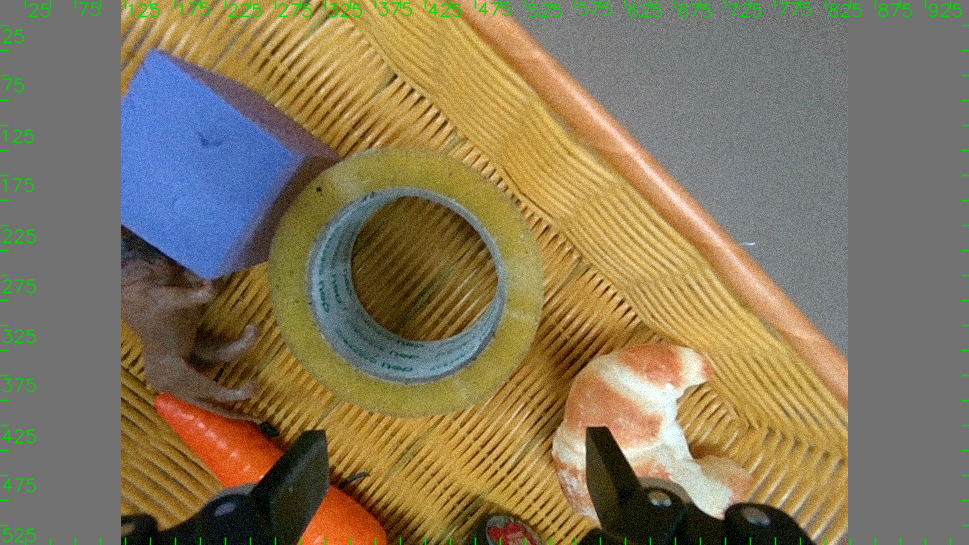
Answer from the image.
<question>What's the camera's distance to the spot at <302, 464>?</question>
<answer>12.7 cm</answer>
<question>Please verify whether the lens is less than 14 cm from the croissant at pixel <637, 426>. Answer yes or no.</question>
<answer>no</answer>
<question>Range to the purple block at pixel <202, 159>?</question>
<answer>16.0 cm</answer>
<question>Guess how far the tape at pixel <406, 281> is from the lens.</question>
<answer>23.1 cm</answer>
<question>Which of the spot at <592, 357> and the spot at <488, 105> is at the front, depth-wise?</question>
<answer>the spot at <488, 105></answer>
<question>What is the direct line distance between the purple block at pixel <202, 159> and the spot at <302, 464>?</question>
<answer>11.5 cm</answer>
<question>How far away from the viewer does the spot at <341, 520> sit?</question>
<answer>22.1 cm</answer>
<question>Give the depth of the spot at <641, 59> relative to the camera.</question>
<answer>21.3 cm</answer>
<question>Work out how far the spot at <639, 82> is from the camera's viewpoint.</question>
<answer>21.4 cm</answer>
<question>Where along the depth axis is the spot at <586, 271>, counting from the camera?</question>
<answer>22.4 cm</answer>
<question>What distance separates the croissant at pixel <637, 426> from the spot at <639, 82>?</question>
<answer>16.2 cm</answer>
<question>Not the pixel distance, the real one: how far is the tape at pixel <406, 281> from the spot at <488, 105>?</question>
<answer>10.0 cm</answer>
